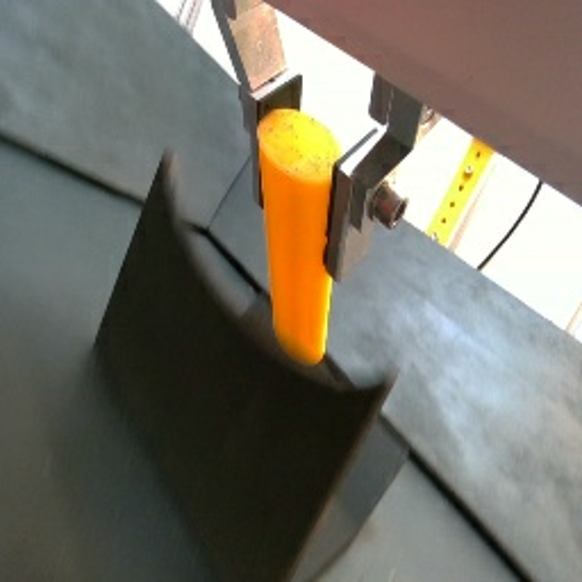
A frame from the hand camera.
[INFO] more distant of the spot at x=82, y=508 / the spot at x=180, y=85: The spot at x=180, y=85
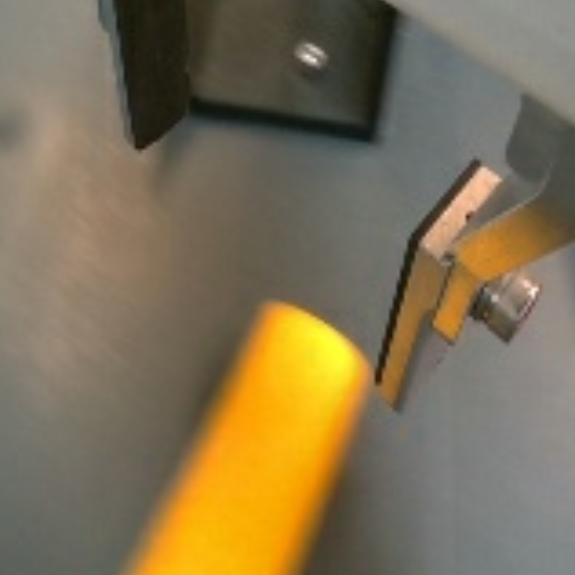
[INFO] more distant of the spot at x=60, y=103 / the spot at x=464, y=260: The spot at x=60, y=103
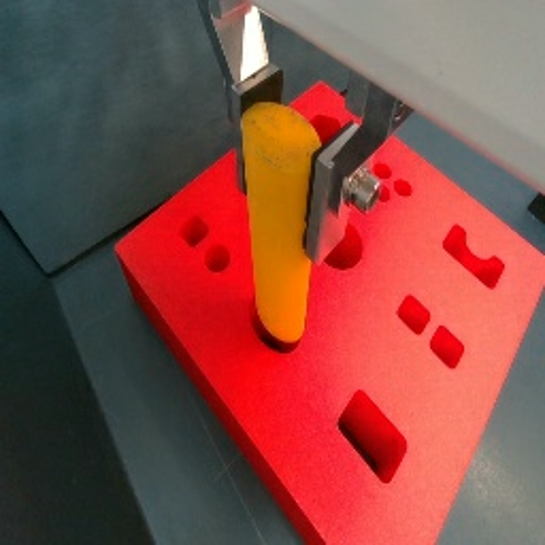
[INFO] more distant of the spot at x=86, y=265 / the spot at x=437, y=431: The spot at x=86, y=265
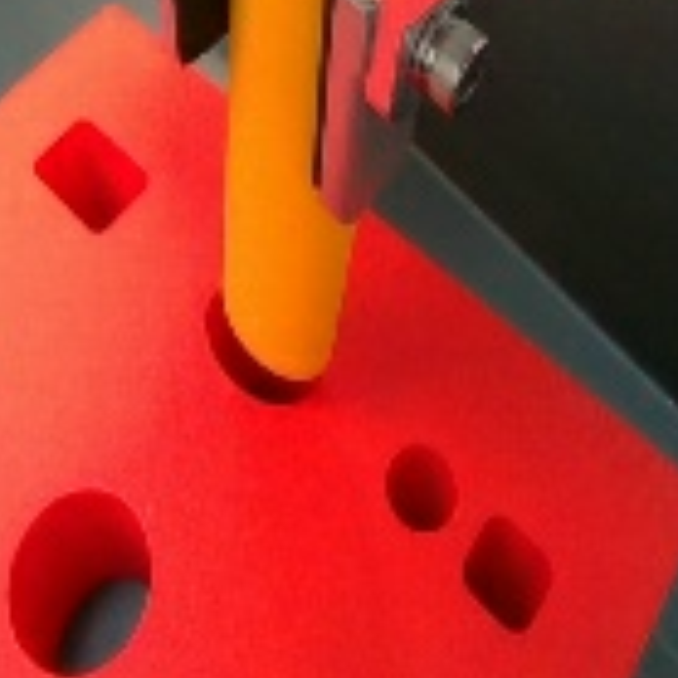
[INFO] more distant of the spot at x=514, y=265 / the spot at x=319, y=182: The spot at x=514, y=265
